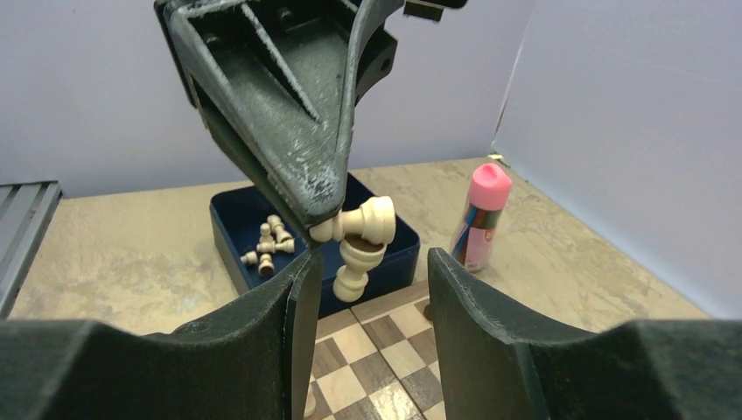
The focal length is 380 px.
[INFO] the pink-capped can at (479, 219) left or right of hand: Right.
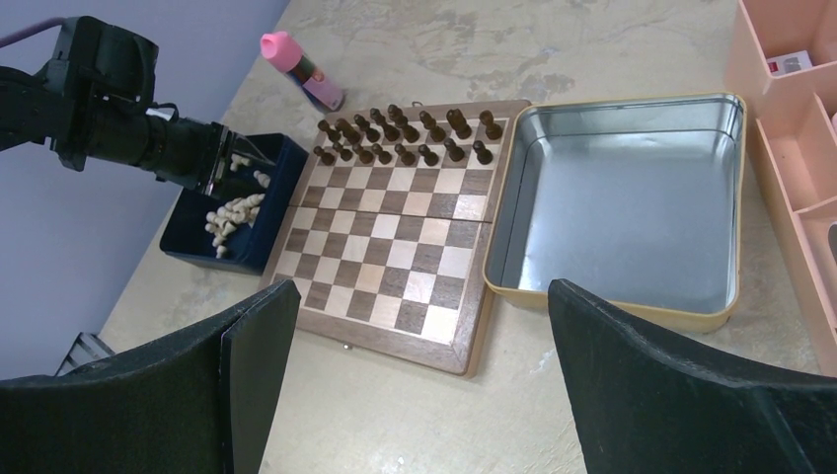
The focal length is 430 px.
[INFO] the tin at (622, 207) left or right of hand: Right.
